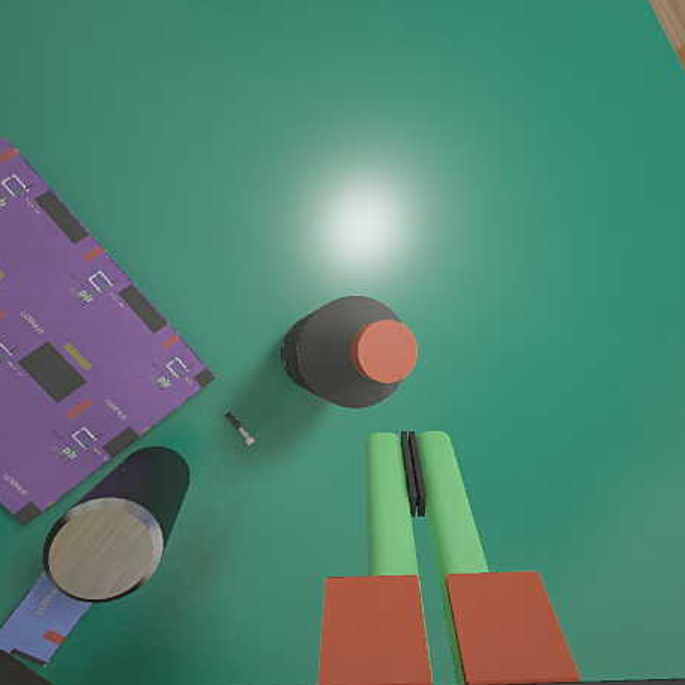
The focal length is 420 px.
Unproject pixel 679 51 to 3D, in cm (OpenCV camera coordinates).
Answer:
(112.2, -95.9, 138.3)

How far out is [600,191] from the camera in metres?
0.449

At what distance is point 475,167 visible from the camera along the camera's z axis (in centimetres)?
41.4

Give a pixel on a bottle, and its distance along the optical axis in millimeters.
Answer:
(334, 352), 222 millimeters

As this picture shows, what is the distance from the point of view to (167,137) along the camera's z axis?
0.349 metres

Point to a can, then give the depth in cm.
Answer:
[117, 528], 20.8 cm

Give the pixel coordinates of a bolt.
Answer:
(241, 428)

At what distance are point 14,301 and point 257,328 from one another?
163mm

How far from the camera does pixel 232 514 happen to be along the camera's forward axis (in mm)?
349

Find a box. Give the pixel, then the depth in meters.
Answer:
(45,338), 0.303 meters

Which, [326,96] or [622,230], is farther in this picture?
[622,230]

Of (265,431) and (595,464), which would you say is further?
(595,464)

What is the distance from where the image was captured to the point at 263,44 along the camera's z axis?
1.212ft

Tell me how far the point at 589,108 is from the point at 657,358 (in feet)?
0.941

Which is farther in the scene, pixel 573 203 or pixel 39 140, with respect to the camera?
pixel 573 203

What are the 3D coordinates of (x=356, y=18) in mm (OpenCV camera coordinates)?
(14, -285, 389)

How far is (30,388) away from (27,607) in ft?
0.476

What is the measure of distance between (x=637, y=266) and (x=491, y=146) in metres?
0.219

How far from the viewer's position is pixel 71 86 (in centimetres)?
33.5

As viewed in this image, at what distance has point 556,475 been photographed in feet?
1.399

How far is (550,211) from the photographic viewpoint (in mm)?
433
